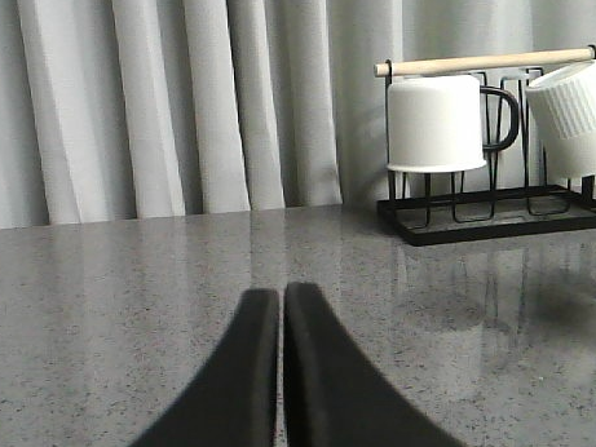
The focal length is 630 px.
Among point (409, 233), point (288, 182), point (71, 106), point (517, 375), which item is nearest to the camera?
point (517, 375)

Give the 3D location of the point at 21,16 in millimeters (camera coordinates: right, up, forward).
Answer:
(-311, 233, 699)

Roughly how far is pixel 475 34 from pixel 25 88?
540 mm

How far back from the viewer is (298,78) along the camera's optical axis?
767 mm

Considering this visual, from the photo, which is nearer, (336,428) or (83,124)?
(336,428)

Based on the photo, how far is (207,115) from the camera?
2.461ft

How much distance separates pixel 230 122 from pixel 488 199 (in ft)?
1.040

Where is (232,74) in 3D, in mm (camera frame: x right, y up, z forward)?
(-78, 177, 741)

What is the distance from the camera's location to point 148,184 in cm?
77.2

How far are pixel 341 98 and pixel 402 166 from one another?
0.678 ft

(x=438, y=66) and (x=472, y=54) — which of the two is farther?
(x=472, y=54)

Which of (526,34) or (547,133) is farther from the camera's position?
(526,34)

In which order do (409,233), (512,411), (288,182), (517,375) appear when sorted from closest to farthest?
(512,411) < (517,375) < (409,233) < (288,182)

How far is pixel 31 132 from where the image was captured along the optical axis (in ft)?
2.514

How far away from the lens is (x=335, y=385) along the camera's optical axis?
0.268ft

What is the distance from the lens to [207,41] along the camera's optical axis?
72.1cm

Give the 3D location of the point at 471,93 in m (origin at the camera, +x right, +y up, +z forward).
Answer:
(0.162, 0.122, 0.588)

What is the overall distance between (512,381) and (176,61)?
0.541 meters

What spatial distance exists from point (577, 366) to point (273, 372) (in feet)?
1.203

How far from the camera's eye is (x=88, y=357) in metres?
0.446

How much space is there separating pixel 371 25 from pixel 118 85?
31.4cm

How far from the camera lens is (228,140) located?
2.492 feet

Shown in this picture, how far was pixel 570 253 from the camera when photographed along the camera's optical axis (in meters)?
0.591
